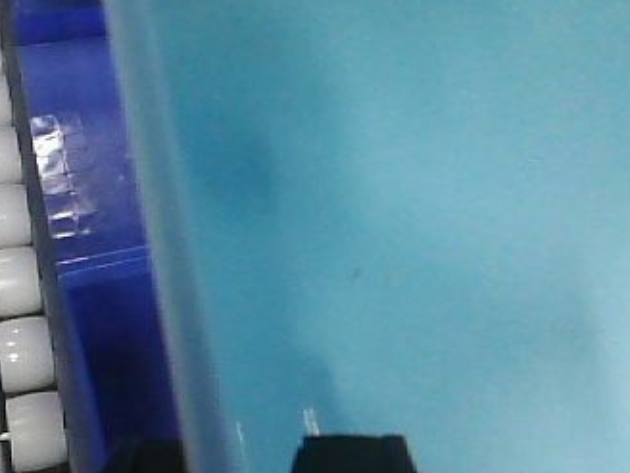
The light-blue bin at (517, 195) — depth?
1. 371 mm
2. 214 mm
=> 2
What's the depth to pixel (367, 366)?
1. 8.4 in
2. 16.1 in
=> 1
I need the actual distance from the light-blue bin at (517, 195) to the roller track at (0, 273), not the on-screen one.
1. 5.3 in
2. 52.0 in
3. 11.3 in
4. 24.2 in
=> 3
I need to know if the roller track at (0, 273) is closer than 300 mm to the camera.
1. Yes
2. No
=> 2
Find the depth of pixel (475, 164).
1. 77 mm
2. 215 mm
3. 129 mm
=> 2
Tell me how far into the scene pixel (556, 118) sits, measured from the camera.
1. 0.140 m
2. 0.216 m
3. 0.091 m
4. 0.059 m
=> 2
